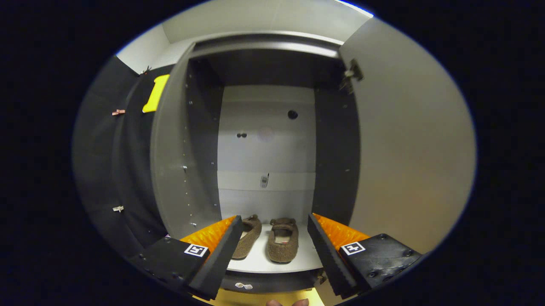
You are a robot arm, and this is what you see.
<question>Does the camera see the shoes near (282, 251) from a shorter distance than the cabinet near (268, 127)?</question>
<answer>Yes</answer>
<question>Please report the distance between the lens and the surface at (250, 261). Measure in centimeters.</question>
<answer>About 25.0 centimeters</answer>
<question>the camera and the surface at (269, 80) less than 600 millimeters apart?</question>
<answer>Yes</answer>
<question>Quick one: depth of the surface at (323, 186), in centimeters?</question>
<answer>About 38.0 centimeters</answer>
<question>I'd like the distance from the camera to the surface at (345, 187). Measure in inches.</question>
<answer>About 10.6 inches</answer>
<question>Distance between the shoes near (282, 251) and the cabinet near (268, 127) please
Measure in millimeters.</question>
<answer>About 407 millimeters</answer>
